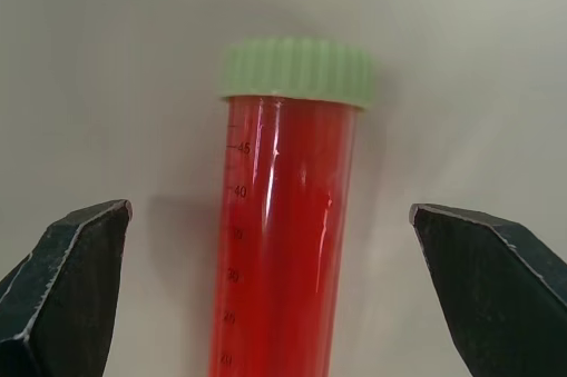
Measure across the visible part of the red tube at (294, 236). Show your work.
True span ~ 3.1 cm
Opposite edges: (219, 233), (340, 239)
Span in pixels = sqrt((340 - 219)**2 + (239 - 233)**2) = 121 px
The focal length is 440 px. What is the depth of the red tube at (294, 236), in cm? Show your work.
Distance = focal length * true span / span in pixels = 440 * 3.1 / 121 = 11.3 cm
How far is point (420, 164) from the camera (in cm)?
12.4
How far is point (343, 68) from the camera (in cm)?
10.0
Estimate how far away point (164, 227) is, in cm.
12.6
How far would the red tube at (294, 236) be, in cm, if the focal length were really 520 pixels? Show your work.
Distance = focal length * true span / span in pixels = 520 * 3.1 / 121 = 13.3 cm
